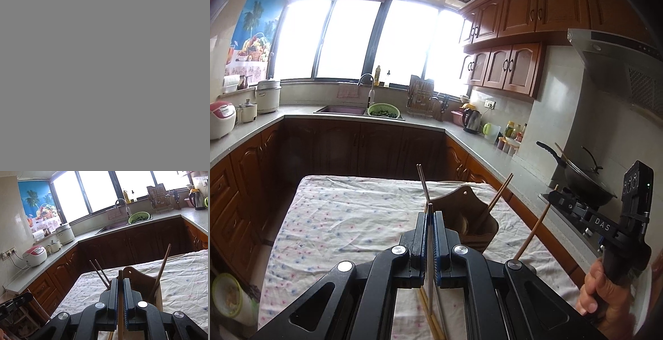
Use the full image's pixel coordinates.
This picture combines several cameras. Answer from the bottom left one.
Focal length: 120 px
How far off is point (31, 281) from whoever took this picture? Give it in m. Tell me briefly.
The depth is 0.96 m.
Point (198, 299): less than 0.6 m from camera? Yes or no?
yes
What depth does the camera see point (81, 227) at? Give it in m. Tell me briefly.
The depth is 2.26 m.
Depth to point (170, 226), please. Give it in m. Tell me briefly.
Approximately 1.17 m.
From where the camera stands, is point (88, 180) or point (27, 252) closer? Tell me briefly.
Point (27, 252) is in front.
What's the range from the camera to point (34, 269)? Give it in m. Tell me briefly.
1.24 m from the camera.
